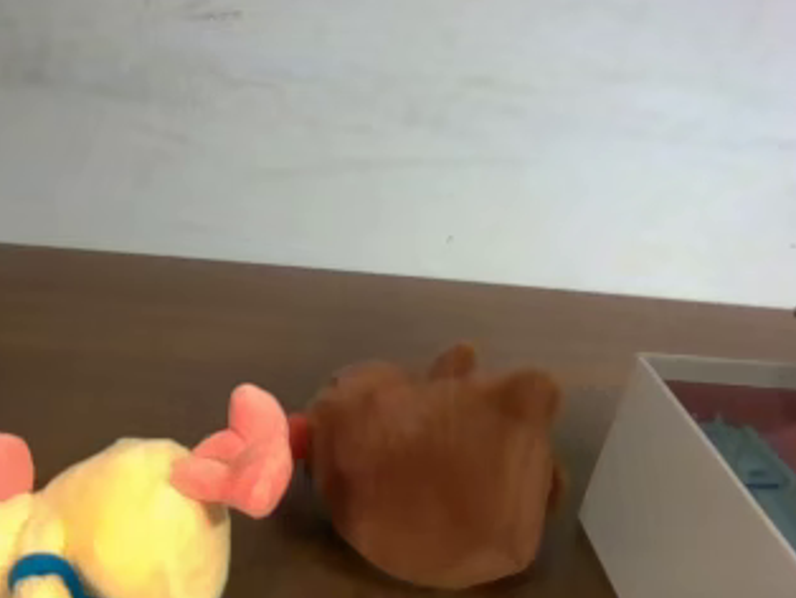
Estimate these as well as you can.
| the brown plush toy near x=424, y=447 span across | 0.102 meters |
